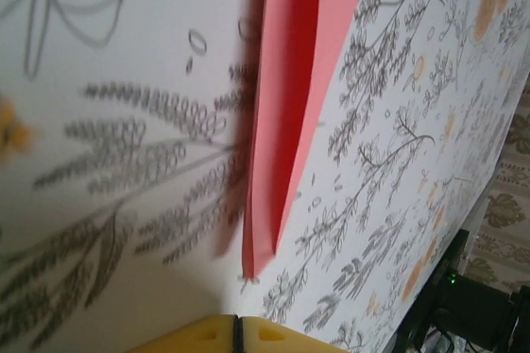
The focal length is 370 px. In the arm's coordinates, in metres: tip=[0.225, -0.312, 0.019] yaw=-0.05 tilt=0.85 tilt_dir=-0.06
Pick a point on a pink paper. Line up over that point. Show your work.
Pink paper: pixel (310, 5)
Going straight down, the gripper lands at: (224, 324)
Offset right in the picture ≈ 0.017 m
Offset up in the picture ≈ 0.074 m
Picture right, in the arm's axes = (cos(yaw), sin(yaw)) = (cos(-0.05), sin(-0.05)) = (0.999, -0.050)
Picture up, in the arm's axes = (-sin(yaw), cos(yaw)) = (0.050, 0.999)
Move = offset right × picture right + offset up × picture up = 0.017 × (0.999, -0.050) + 0.074 × (0.050, 0.999) = (0.021, 0.073) m
Goal = tip + move = (0.225, -0.312) + (0.021, 0.073) = (0.246, -0.239) m
Length of the move = √(0.021² + 0.073²) = 0.076 m
Lined up before the move (within 0.02 m)? 0.076 ≥ 0.02, so no
